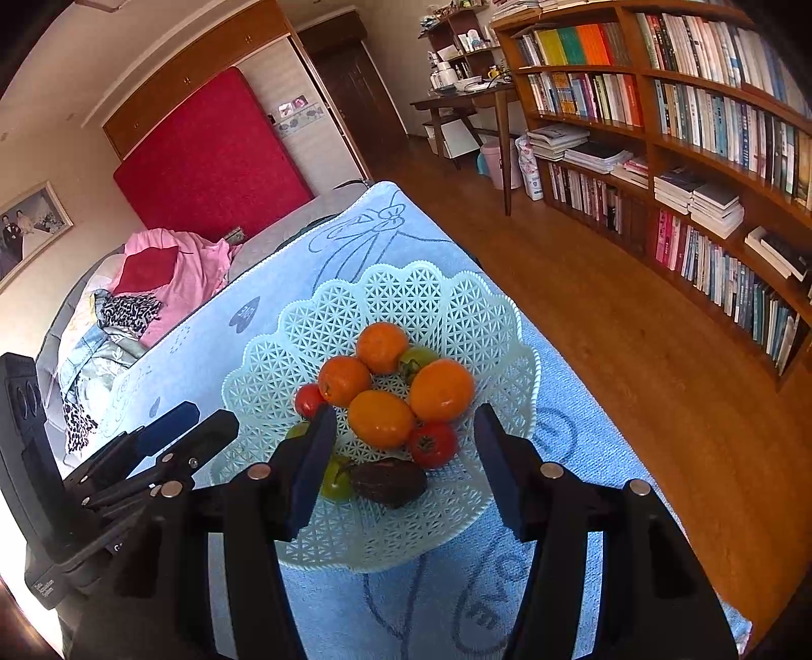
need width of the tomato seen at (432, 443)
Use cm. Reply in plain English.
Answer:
The tomato seen at (432, 443): about 2.8 cm.
